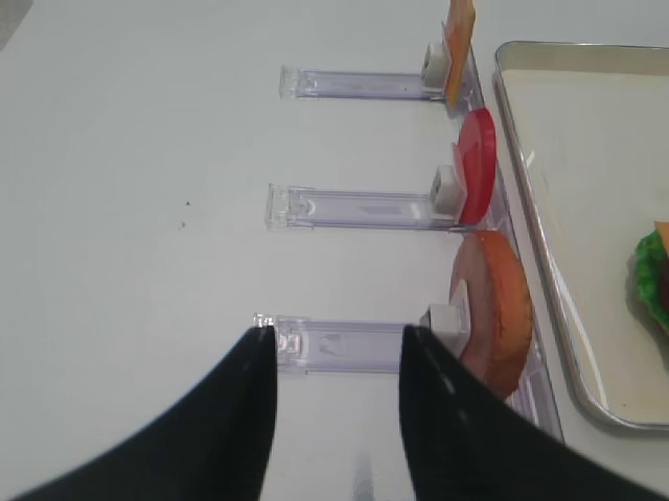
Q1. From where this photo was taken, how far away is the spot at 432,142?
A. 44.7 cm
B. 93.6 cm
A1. A. 44.7 cm

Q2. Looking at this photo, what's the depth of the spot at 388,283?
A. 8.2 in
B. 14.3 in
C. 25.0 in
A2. B. 14.3 in

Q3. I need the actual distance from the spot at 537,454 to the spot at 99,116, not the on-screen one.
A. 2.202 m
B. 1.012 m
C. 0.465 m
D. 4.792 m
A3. C. 0.465 m

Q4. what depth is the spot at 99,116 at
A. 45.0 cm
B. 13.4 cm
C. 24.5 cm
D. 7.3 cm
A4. A. 45.0 cm

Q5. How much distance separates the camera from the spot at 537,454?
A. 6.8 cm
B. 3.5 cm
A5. A. 6.8 cm

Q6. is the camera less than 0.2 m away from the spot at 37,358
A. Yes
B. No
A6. B. No

